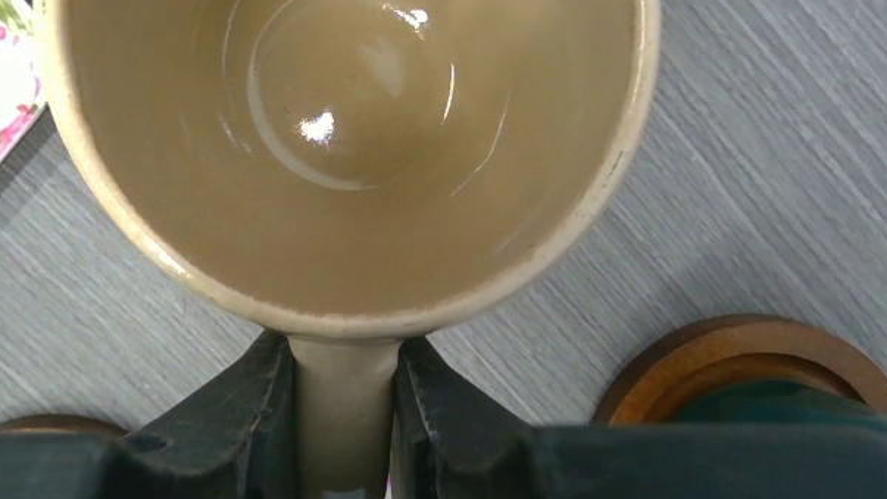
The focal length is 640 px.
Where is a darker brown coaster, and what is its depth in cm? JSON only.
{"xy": [745, 346], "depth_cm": 20.6}
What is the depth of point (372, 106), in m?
0.142
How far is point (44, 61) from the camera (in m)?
0.088
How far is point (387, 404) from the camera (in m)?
0.117
